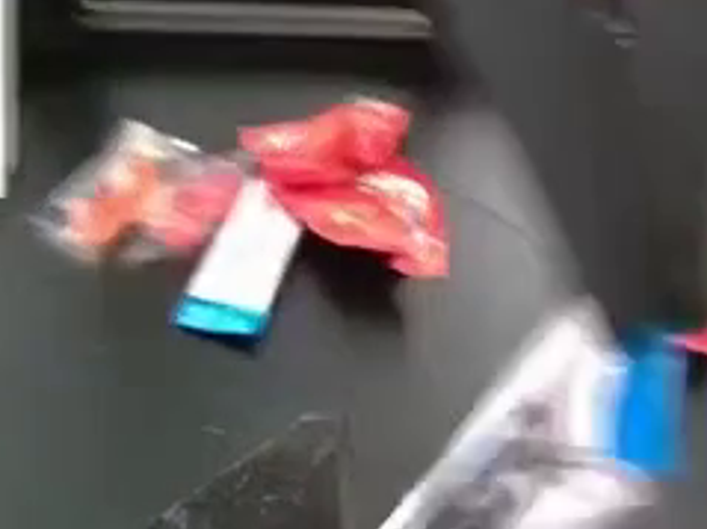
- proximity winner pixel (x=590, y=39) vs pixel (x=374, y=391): pixel (x=590, y=39)
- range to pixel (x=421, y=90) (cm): 50.0
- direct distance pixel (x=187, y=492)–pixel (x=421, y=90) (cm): 25.0
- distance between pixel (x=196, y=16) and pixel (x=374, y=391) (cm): 25.7
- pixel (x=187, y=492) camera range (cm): 34.2
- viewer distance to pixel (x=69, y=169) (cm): 46.0
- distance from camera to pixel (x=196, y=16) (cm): 52.9
